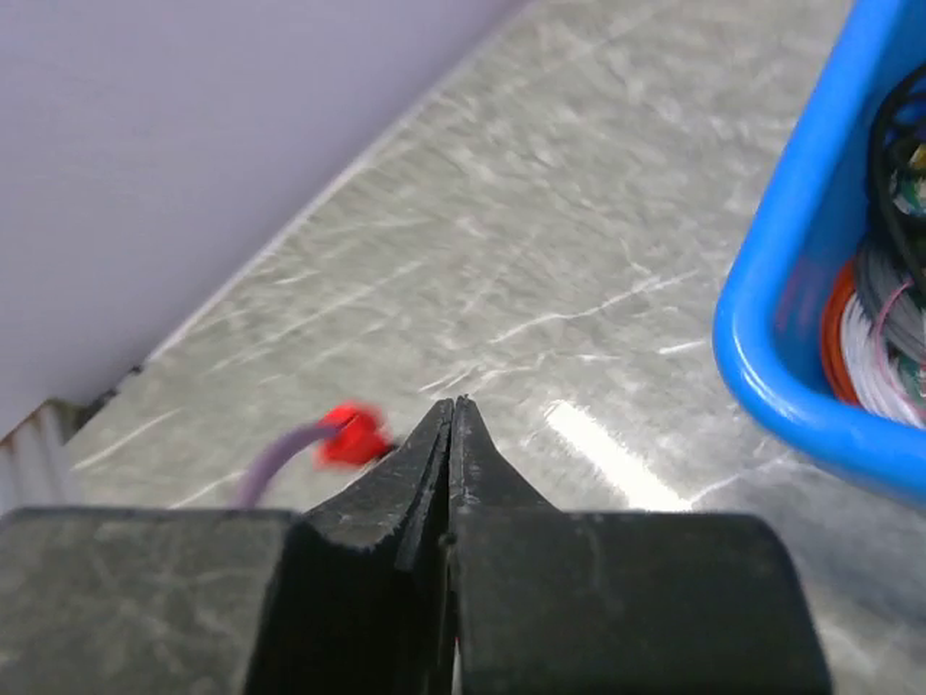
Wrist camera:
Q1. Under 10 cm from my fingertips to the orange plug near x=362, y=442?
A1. Yes

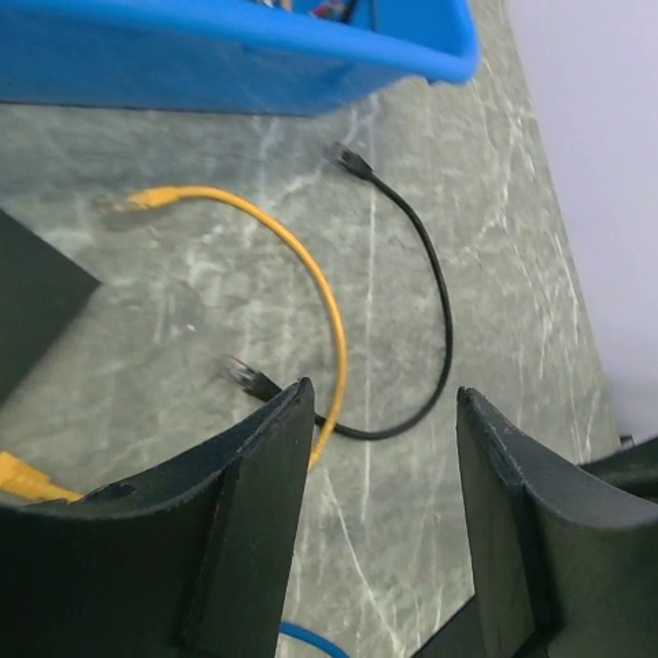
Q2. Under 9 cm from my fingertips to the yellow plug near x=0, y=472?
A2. No

